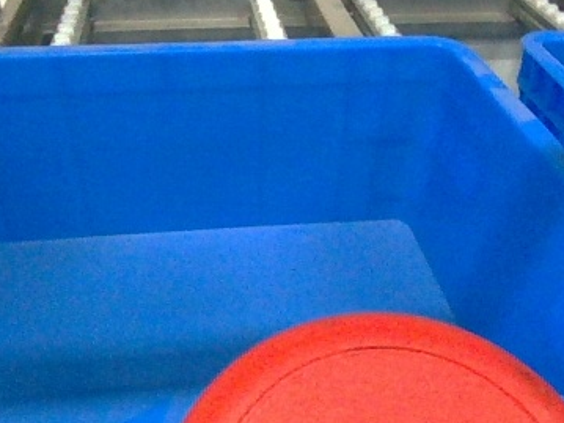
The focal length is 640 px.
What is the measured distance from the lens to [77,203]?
48.5 cm

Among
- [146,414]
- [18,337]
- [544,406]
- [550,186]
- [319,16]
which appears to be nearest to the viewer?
[544,406]

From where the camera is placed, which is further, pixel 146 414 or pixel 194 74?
pixel 194 74

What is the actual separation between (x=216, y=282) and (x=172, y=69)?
6.07 inches

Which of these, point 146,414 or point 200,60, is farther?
point 200,60

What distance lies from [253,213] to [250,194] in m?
0.018

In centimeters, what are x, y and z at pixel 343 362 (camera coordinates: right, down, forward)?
(0.7, 1.9, 7.7)

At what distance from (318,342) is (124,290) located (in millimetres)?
408

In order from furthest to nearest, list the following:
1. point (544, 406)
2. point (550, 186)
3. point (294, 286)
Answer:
point (294, 286), point (550, 186), point (544, 406)

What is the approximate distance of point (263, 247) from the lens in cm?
50.7

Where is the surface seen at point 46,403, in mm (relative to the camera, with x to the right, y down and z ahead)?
(-148, 121, 390)

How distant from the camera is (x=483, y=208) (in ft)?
1.380

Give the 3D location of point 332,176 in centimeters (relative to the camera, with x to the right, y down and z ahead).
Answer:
(3.9, -2.6, 50.6)

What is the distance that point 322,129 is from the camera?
48.1cm

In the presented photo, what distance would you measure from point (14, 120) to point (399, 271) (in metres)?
0.299

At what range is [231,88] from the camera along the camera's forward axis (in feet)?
1.485

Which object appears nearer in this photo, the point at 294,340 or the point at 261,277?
the point at 294,340

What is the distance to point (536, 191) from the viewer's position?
35.9cm

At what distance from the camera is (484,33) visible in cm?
109.5

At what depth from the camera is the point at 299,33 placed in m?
0.982

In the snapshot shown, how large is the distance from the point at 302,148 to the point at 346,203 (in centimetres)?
6.6

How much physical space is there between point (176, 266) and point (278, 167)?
0.109 meters

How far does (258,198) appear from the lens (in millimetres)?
508
